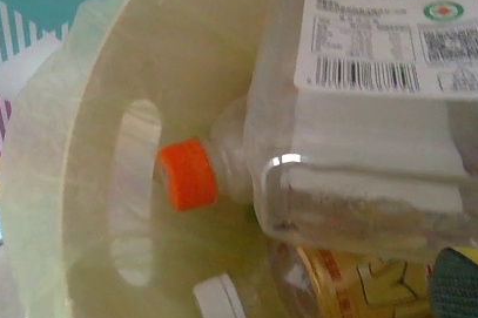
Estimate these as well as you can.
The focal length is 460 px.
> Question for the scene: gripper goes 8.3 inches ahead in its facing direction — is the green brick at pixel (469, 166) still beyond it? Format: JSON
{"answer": null}
> how much further does the gripper need to advance to be level with the orange cap
(Unit: inches) No need to be exact. Format: JSON
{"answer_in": 4}
